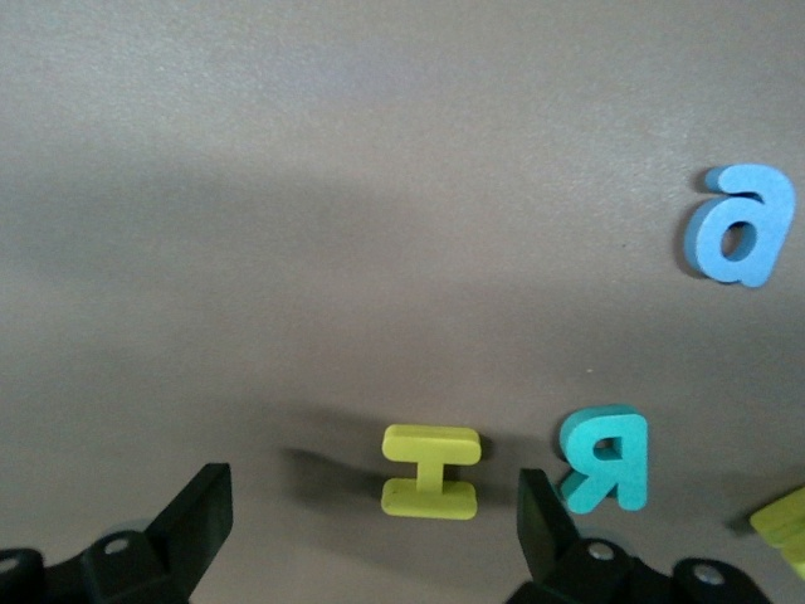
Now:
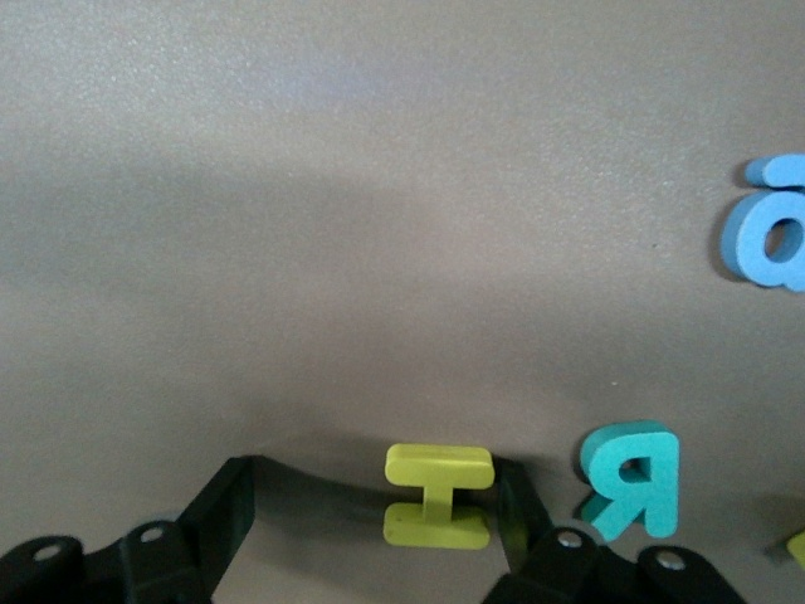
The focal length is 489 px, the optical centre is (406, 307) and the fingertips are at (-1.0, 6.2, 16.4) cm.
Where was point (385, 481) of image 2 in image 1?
[382, 457]
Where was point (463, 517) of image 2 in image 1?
[453, 490]
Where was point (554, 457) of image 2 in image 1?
[535, 437]
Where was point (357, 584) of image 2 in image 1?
[360, 551]
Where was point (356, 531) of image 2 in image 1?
[356, 502]
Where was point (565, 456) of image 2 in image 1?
[545, 436]
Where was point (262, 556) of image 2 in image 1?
[270, 526]
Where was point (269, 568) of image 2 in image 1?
[277, 536]
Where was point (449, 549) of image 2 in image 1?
[441, 519]
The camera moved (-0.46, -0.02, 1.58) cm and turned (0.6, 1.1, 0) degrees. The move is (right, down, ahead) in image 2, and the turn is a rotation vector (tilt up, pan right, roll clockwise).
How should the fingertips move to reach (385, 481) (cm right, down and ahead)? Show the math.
Match in image 1: (382, 457)
Lens distortion: small
Without the rotation = (382, 457) rotated by (-0.6, -1.1, 0) degrees = (372, 463)
Parallax in y = 463 - 481 = -18 px
Pixels from centre = 463 - 307 = 156 px
Depth = (focal length * move down - pixels from centre * move ahead) / parallax = (489 * (-0.02) - 156 * 1.58) / (-18) = (-9.78 - 246.48) / (-18) = -256.26 / (-18) = 14.2 cm
Right of the camera = (x - centre x) * depth / focal length = (385 - 406) * 14.2 / 489 = -0.6 cm
Down from the camera = (y - centre y) * depth / focal length = (481 - 307) * 14.2 / 489 = 5.1 cm
Offset = (right, down, depth) - fingertips = (-0.6, 5.1, 14.2) - (-1.0, 6.2, 16.4) = (0.4, -1.1, -2.2) cm
Between the fingers? maybe
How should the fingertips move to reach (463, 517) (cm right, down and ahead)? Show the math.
Match in image 1: (453, 490)
Lens distortion: small
Without the rotation = (453, 490) rotated by (-0.6, -1.1, 0) degrees = (444, 496)
Parallax in y = 496 - 517 = -21 px
Pixels from centre = 496 - 307 = 189 px
Depth = (focal length * move down - pixels from centre * move ahead) / parallax = (489 * (-0.02) - 189 * 1.58) / (-21) = (-9.78 - 298.62) / (-21) = -308.4 / (-21) = 14.7 cm
Right of the camera = (x - centre x) * depth / focal length = (463 - 406) * 14.7 / 489 = 1.7 cm
Down from the camera = (y - centre y) * depth / focal length = (517 - 307) * 14.7 / 489 = 6.3 cm
Offset = (right, down, depth) - fingertips = (1.7, 6.3, 14.7) - (-1.0, 6.2, 16.4) = (2.7, 0.1, -1.7) cm
Between the fingers? maybe
